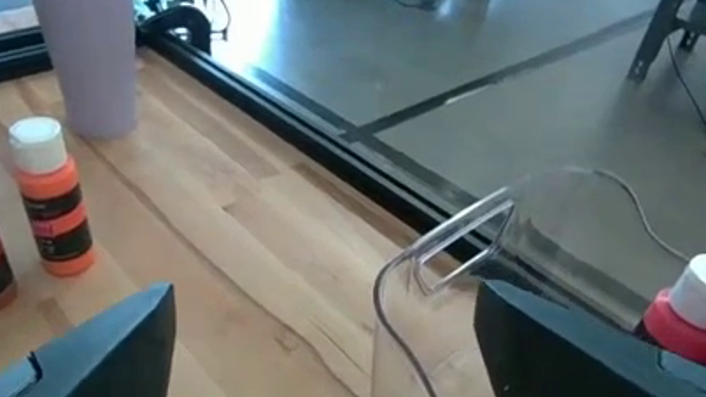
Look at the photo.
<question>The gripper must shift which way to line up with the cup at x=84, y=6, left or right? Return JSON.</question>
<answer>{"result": "left"}</answer>
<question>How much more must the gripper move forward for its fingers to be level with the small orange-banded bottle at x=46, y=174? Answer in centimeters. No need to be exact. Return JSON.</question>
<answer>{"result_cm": 21}</answer>
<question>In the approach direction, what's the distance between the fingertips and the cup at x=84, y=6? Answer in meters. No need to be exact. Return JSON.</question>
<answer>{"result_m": 0.34}</answer>
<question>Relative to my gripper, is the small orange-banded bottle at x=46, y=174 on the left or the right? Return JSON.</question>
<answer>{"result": "left"}</answer>
